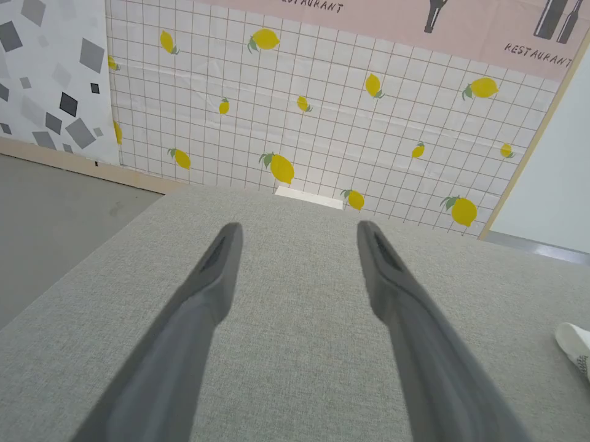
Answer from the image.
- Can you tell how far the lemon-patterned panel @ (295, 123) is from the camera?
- 35.7 inches.
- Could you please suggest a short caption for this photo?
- Gripper over a grey surface
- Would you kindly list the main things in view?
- Two grey gripper fingers, a grey textured surface, a lemon-patterned backdrop, a panel with grey squares, a plain pale panel and a white object at the right edge.
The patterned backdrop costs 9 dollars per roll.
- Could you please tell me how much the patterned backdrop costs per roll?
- It costs 9 dollars per roll.
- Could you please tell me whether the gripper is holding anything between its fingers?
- No, nothing
